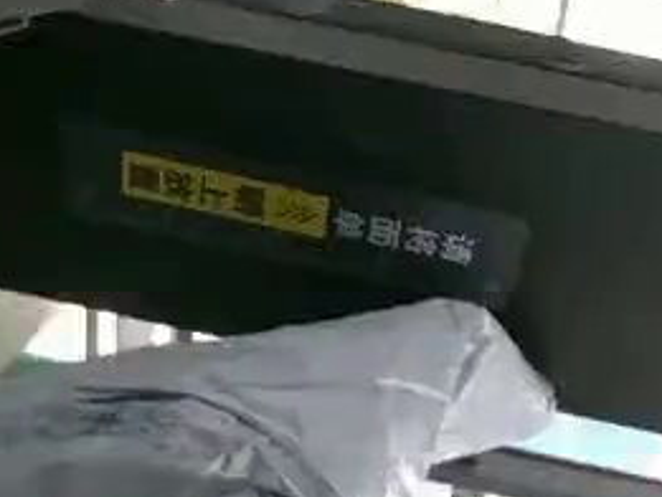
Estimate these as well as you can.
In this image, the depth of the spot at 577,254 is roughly four hundred sixty-two millimetres.
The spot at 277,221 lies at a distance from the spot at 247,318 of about fifty-five millimetres.
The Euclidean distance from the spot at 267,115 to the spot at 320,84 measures twenty-eight millimetres.
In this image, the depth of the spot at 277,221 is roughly four hundred ninety-three millimetres.
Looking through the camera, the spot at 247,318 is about five hundred twenty-two millimetres away.
